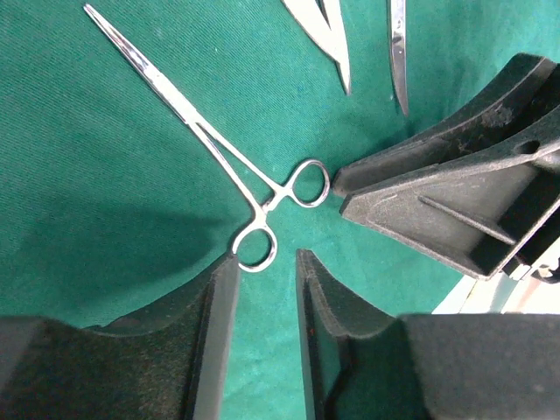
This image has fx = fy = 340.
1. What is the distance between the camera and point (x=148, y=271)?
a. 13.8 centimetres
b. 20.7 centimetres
a
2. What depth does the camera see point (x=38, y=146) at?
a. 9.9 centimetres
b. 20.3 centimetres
a
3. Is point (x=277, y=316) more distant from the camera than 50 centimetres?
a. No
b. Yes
a
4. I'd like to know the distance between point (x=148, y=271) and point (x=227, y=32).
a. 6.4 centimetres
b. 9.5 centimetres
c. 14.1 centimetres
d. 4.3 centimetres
b
